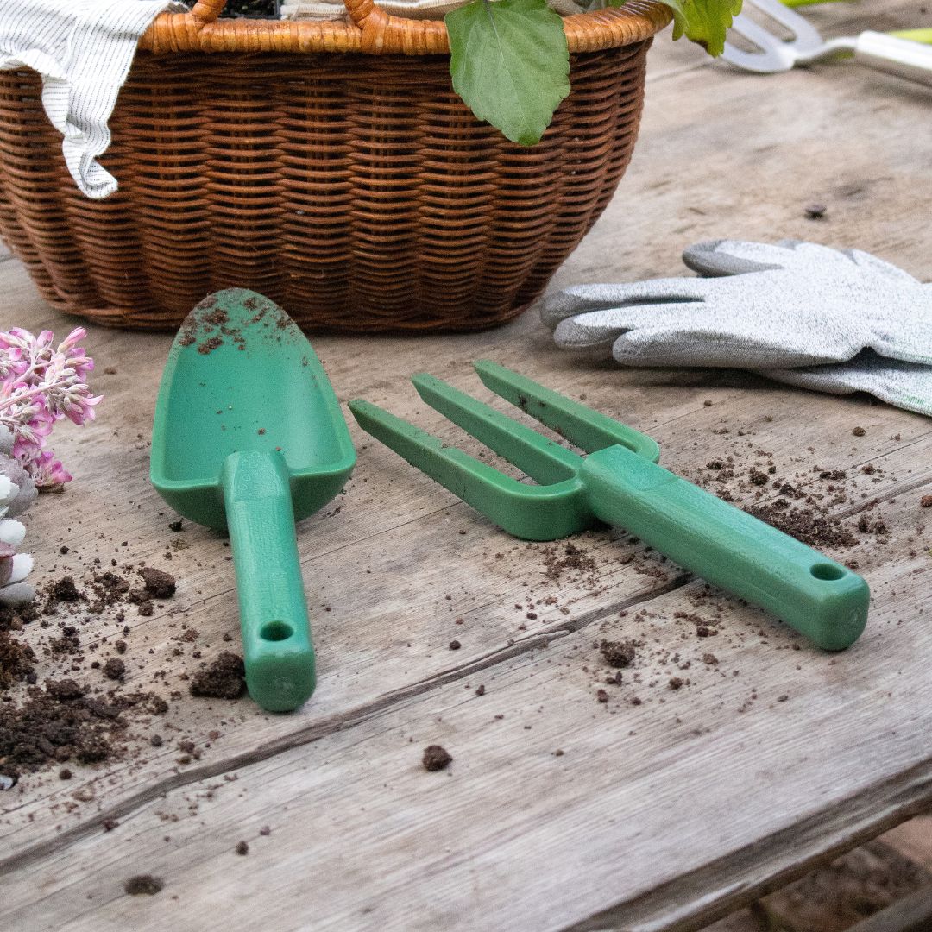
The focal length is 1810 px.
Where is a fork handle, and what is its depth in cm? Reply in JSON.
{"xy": [729, 547], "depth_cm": 70.5}
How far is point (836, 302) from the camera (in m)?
0.946
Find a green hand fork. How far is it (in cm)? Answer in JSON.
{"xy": [618, 499], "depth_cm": 74.7}
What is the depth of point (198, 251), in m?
0.931
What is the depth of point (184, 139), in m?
0.890
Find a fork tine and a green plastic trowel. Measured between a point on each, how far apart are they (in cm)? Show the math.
Fork tine: pixel (481, 481), depth ≈ 77.5 cm
Green plastic trowel: pixel (255, 467), depth ≈ 75.0 cm
Difference in the image plane ≈ 9.4 cm
Depth difference = 77.5 − 75.0 = 2.5 cm
Total distance = √(difference in the image plane² + depth difference²) = √(9.4² + 2.5²) = 9.7 cm
